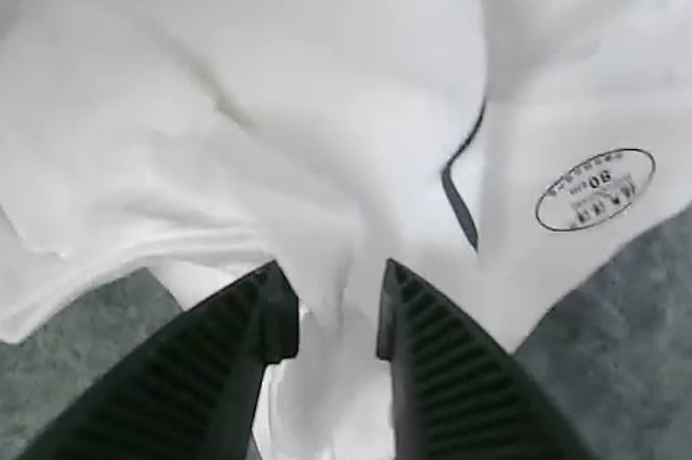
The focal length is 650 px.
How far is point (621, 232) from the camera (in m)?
0.176
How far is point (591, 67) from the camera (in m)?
0.156
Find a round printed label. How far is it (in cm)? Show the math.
Pixel: (607, 184)
Opposite edges: (540, 224), (652, 157)
Span in pixels = sqrt((652 - 540)^2 + (224 - 157)^2) = 131 px
Physical span: about 3.2 cm
Depth = focal length * physical span / span in pixels = 650 * 3.2 / 131 = 15.9 cm
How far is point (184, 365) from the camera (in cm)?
9.9
